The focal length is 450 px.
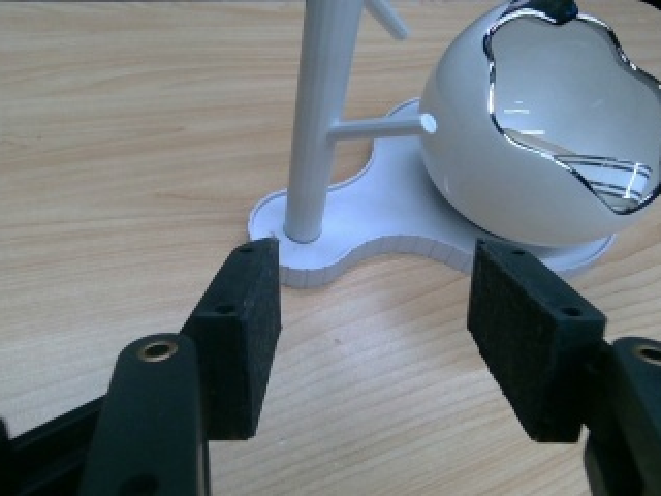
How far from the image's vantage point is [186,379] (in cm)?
6.4

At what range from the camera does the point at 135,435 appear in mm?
54

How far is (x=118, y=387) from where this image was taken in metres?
0.062

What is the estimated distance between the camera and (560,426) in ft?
0.266

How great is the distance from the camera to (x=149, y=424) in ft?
0.184

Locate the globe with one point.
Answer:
(540, 133)

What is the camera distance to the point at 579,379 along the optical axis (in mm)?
78

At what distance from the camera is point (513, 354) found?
0.295 feet

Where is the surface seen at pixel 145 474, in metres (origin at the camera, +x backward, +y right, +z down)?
(-0.049, -0.020, 0.025)

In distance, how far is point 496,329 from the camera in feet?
0.322
